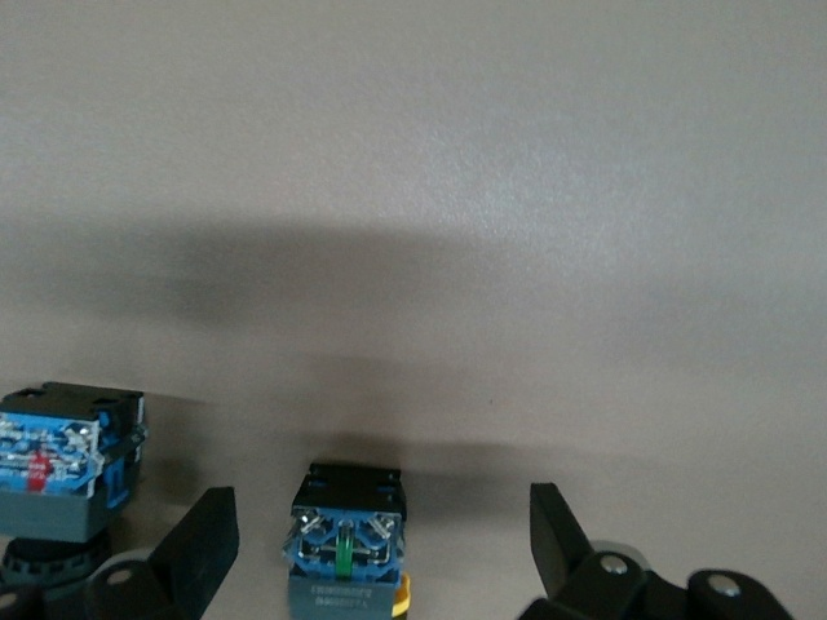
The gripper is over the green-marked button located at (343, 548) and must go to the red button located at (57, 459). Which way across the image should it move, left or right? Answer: Left
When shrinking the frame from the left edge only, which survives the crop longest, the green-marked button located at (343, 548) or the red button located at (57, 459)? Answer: The green-marked button
